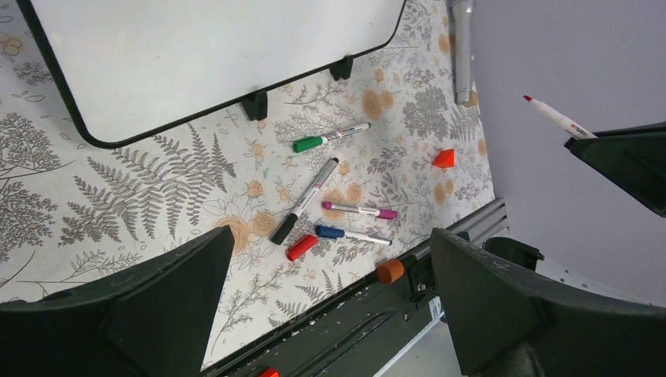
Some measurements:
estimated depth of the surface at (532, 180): 75.2 cm
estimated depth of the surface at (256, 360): 35.3 cm
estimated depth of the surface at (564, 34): 65.1 cm
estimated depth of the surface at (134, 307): 7.7 cm
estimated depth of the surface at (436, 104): 63.5 cm
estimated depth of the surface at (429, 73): 62.5 cm
